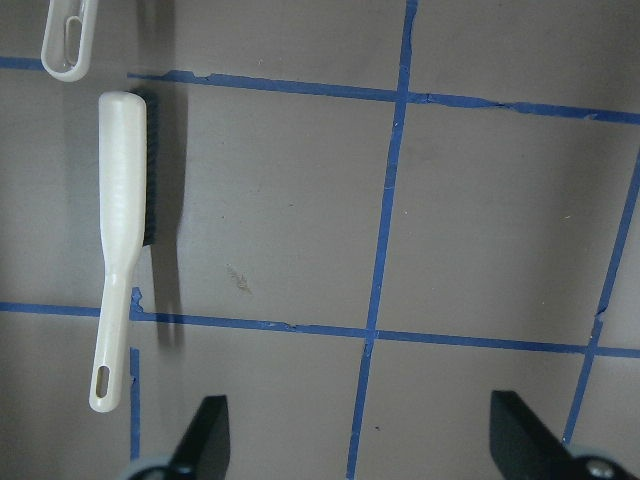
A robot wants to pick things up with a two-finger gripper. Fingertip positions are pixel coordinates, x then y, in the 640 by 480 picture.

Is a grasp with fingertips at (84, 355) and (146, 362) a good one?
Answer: No

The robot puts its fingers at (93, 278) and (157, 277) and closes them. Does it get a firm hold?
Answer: Yes

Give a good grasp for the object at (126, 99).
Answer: [[99, 240], [160, 246]]

